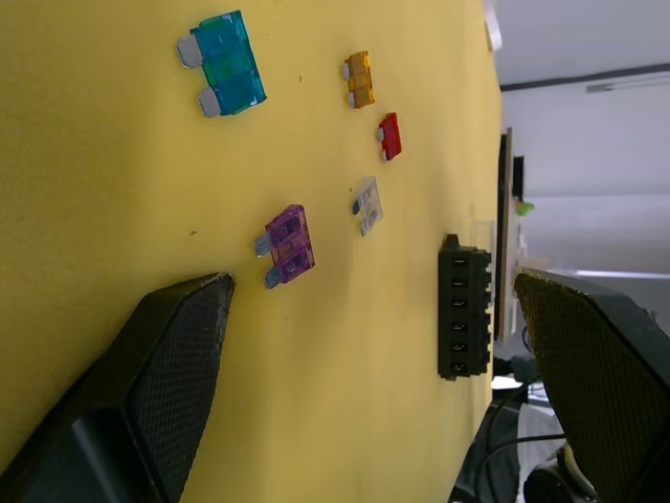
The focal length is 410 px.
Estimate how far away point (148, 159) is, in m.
0.08
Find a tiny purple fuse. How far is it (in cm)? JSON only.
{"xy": [285, 240], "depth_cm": 10.8}
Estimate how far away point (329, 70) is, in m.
0.14
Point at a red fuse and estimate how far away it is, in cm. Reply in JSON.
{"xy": [387, 133], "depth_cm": 18.1}
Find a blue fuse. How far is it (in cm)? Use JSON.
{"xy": [217, 46], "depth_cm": 8.5}
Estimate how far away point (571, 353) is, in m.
0.07
